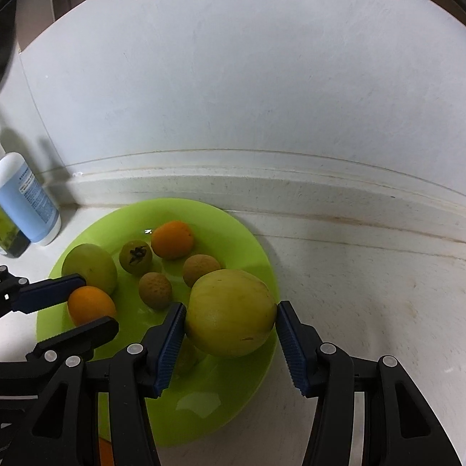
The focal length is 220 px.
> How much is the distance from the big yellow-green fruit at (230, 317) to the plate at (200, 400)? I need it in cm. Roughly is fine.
Approximately 7 cm.
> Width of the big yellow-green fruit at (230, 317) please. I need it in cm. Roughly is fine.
Approximately 4 cm.
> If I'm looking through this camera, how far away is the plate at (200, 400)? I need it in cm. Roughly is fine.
Approximately 11 cm.
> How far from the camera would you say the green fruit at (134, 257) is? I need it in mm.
Approximately 167 mm.
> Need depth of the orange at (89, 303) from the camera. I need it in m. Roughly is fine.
Approximately 0.12 m.
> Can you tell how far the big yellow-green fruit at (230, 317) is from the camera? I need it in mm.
Approximately 100 mm.
